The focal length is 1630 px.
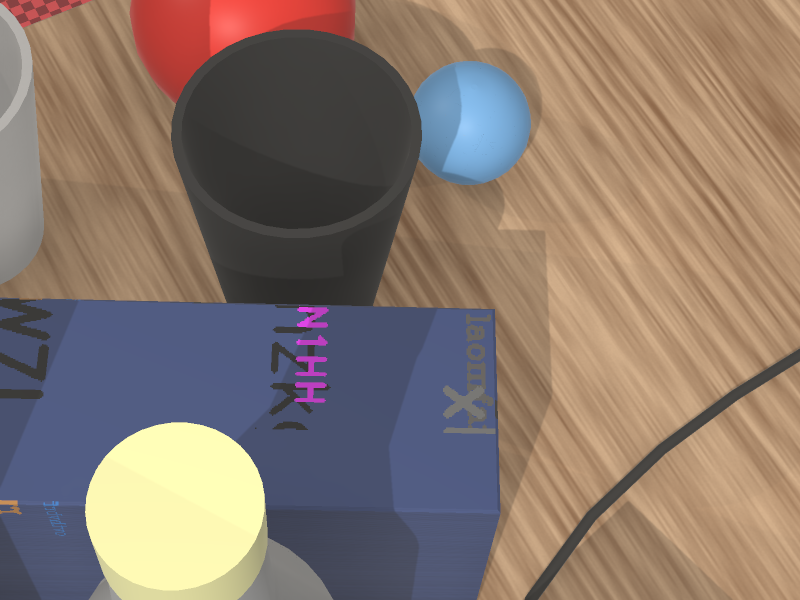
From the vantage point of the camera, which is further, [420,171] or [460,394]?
[420,171]

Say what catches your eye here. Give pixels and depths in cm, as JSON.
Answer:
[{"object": "ball", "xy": [472, 122], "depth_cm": 54.3}]

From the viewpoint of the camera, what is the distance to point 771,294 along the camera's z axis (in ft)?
1.84

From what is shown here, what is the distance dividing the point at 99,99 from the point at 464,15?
140mm

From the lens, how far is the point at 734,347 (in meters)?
0.55

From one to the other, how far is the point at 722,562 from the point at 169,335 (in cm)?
19.5

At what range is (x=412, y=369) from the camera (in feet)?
1.44

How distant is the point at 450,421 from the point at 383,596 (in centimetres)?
7.8

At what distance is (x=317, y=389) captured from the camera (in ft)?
1.43

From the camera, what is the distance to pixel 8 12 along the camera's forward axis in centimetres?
49.1

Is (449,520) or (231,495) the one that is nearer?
(231,495)

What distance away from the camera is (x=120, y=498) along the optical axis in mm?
273

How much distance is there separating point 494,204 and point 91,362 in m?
0.19

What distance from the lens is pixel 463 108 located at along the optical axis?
0.54 metres

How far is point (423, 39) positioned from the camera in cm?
60.7

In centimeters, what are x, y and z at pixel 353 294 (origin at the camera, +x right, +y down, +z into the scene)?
(-1.4, -0.2, 50.7)

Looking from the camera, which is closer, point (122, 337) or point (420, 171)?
point (122, 337)

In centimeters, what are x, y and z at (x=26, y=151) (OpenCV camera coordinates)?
(-11.5, -4.6, 49.9)
